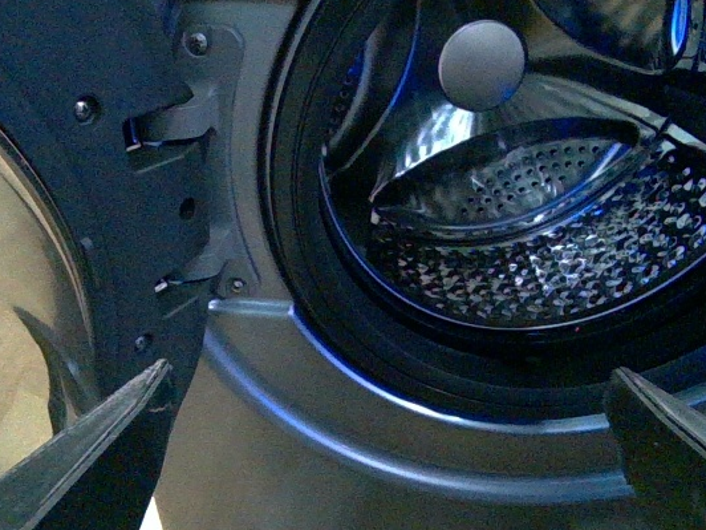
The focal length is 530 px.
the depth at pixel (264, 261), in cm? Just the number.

33.6

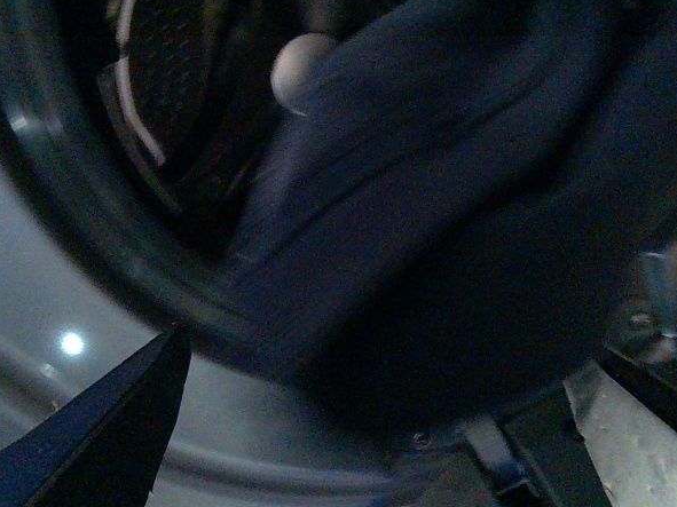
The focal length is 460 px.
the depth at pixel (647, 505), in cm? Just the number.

7.7

